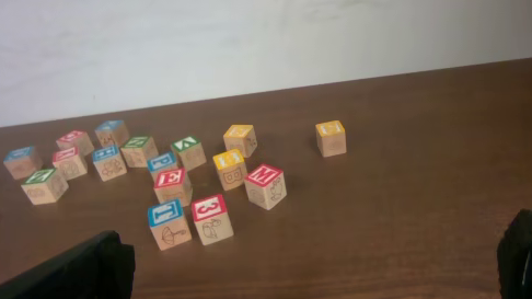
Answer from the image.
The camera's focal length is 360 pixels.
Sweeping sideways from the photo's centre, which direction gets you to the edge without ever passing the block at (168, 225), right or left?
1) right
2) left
1
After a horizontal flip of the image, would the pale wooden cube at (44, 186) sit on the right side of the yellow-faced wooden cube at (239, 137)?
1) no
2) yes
2
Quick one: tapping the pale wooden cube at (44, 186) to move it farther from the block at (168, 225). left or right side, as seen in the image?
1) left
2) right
2
